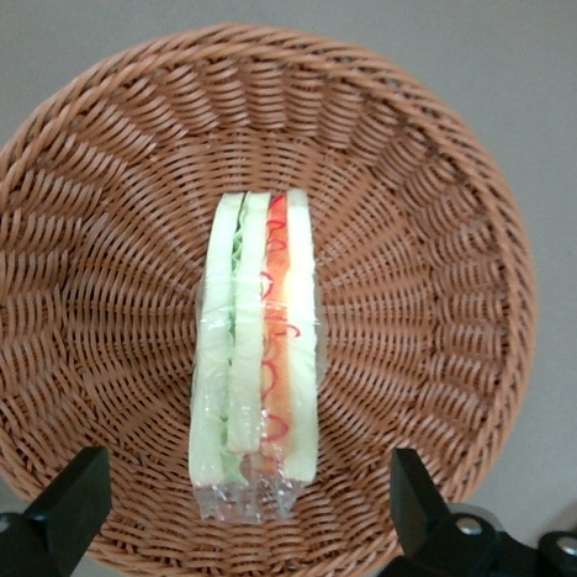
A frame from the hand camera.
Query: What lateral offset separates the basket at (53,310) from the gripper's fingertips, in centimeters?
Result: Left 12.2 cm
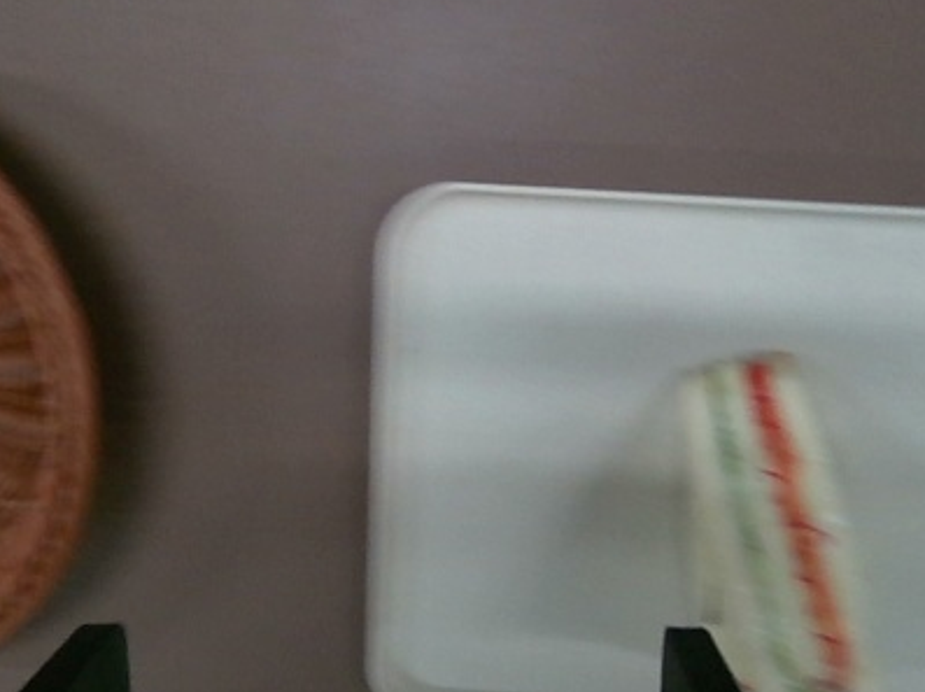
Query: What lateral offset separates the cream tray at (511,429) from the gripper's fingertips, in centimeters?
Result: Right 3.3 cm
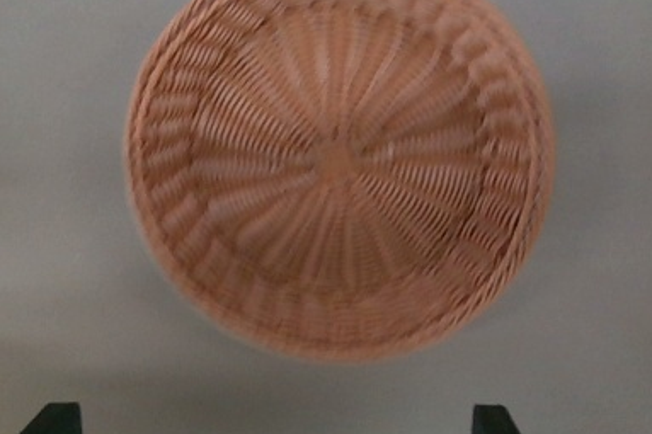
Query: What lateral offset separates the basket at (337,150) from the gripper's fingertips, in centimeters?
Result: Right 1.9 cm
